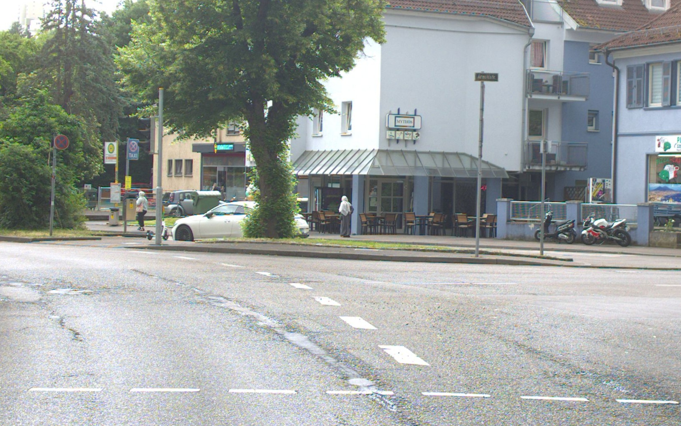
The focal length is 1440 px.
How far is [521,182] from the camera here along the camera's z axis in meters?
61.3

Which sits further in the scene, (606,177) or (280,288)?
(606,177)

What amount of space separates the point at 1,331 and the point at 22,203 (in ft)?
96.8

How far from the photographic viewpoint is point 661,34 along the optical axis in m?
53.0

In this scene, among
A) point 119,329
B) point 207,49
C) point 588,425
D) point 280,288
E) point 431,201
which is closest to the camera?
point 588,425

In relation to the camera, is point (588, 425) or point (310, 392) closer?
point (588, 425)

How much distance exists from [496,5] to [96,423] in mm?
50624

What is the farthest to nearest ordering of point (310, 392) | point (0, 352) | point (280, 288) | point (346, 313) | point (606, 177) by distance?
point (606, 177) > point (280, 288) > point (346, 313) > point (0, 352) > point (310, 392)

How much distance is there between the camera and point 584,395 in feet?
35.6

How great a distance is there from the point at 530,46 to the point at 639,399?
48.3m

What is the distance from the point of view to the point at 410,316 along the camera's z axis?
1724 centimetres

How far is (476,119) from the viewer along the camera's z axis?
58.0 meters

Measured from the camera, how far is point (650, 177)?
5344 cm

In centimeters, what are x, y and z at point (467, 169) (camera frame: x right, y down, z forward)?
(531, -180, 6002)

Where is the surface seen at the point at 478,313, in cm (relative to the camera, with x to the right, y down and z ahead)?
(173, 125, 1811)

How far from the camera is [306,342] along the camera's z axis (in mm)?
13954

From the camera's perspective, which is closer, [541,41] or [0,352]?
[0,352]

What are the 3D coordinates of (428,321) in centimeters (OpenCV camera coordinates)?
(102, 125, 1665)

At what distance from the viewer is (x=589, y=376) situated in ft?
40.0

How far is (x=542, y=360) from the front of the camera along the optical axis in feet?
43.1

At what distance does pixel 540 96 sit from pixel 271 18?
22.8 meters

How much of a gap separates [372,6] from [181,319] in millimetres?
19266

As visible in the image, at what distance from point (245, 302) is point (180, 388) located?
8140 millimetres
